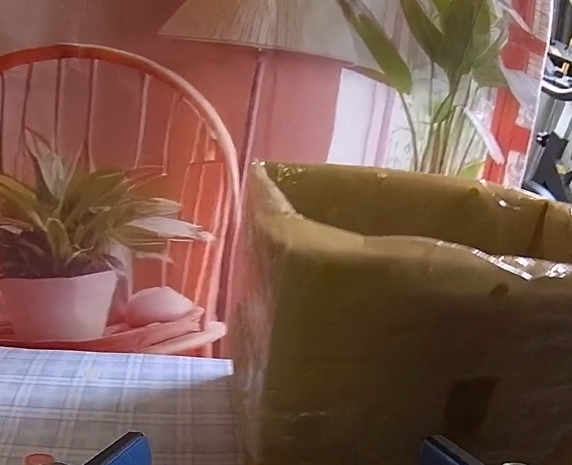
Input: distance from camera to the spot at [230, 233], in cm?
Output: 60.4 centimetres
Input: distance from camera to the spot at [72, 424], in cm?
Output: 37.8 centimetres
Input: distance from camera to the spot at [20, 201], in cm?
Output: 47.5 centimetres
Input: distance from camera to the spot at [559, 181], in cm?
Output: 130.9 centimetres
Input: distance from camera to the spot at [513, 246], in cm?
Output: 44.1 centimetres
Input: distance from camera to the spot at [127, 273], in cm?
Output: 56.1 centimetres
